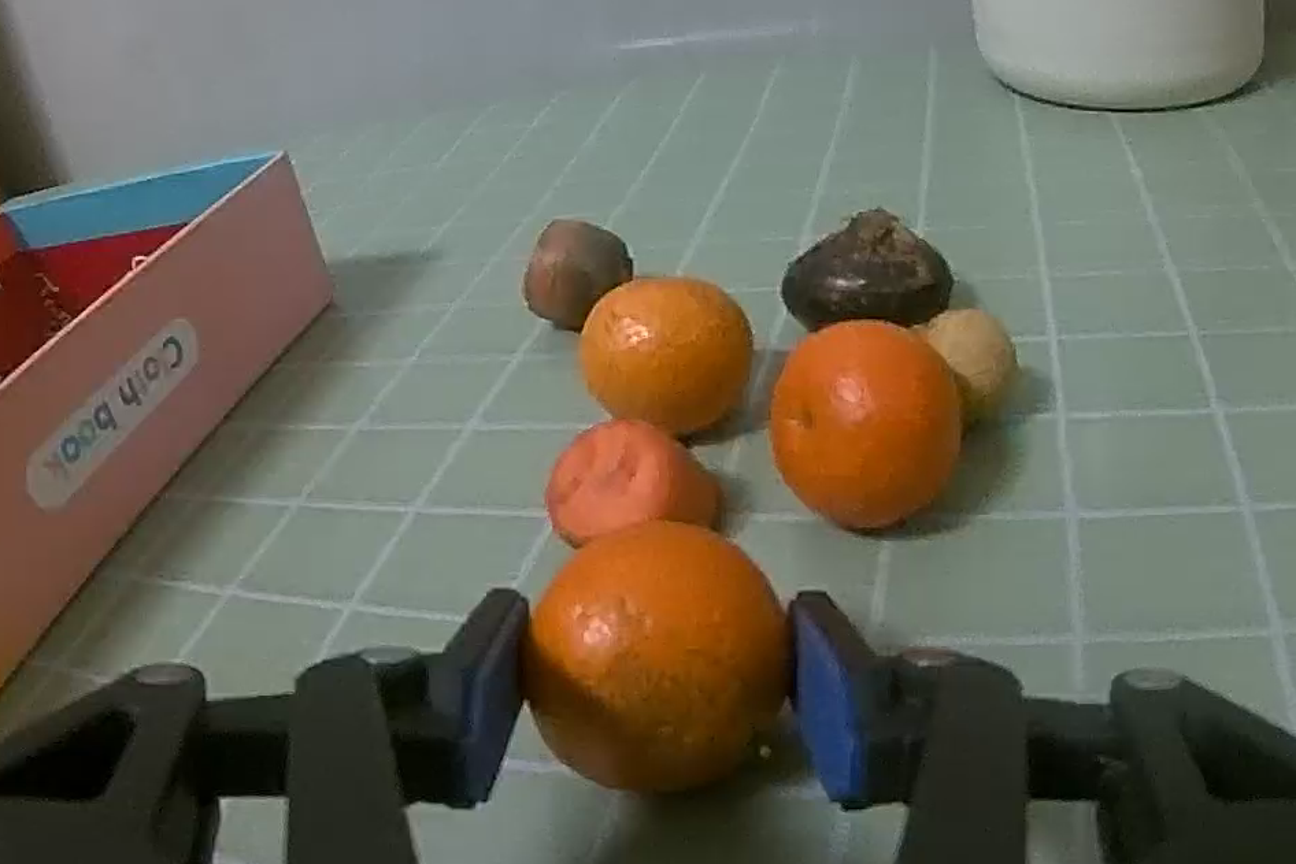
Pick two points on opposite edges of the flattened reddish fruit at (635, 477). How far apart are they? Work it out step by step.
True size ≈ 3.3 cm
Opposite edges: (544, 491), (706, 467)
Apparent size = √((706 - 544)² + (491 - 467)²) = 164 px
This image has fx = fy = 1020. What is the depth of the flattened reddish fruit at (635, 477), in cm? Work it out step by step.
Distance = focal length · true size / apparent size = 1020 · 3.3 / 164 = 20.5 cm
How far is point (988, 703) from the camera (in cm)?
8.5
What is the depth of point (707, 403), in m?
0.225
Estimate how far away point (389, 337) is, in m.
0.320
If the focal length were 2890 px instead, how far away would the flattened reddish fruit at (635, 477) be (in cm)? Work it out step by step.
Distance = focal length · true size / apparent size = 2890 · 3.3 / 164 = 58.2 cm
